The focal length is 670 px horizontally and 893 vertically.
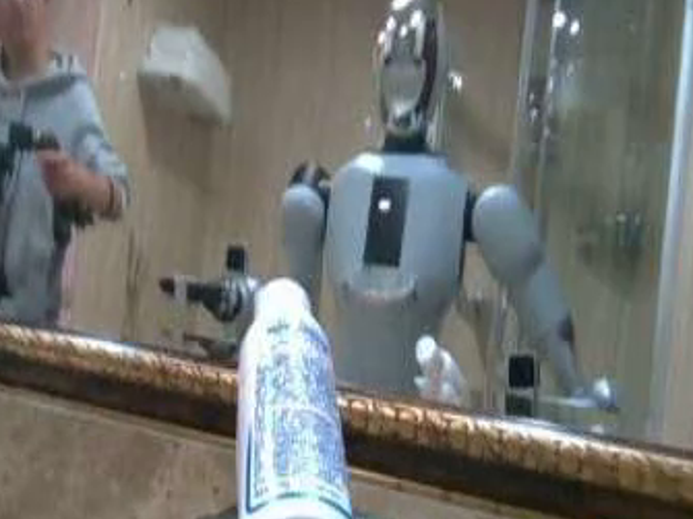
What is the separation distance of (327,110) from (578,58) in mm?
1013

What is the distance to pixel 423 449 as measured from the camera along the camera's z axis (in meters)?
0.526

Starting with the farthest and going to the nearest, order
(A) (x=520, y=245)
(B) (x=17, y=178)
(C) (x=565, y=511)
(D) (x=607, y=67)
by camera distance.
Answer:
1. (D) (x=607, y=67)
2. (B) (x=17, y=178)
3. (A) (x=520, y=245)
4. (C) (x=565, y=511)

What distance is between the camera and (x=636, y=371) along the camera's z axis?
2492 mm

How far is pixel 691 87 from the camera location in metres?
2.003

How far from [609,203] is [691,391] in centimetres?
105.3

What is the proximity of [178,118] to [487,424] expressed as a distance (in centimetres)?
251.2

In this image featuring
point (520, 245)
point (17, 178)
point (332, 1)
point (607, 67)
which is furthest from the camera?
point (332, 1)

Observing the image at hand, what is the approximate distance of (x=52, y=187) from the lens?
5.354ft

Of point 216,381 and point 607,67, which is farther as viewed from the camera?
point 607,67

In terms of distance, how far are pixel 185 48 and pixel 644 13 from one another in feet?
5.204

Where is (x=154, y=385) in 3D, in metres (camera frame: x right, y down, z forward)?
(-0.174, 0.085, 0.583)

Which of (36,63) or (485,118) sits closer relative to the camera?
(36,63)

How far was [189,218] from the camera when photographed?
9.484 ft

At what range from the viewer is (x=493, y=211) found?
131.8cm

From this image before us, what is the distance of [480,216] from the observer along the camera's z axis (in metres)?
1.334

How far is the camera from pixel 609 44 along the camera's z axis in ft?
7.412

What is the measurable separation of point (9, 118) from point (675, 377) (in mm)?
1818

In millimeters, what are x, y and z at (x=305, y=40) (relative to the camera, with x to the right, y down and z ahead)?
(-193, -712, 2971)

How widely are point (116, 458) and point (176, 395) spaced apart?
3.07 inches

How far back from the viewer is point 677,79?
2058 millimetres

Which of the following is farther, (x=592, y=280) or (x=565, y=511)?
(x=592, y=280)

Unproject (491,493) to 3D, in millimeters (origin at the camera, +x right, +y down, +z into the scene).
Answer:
(107, 133, 516)
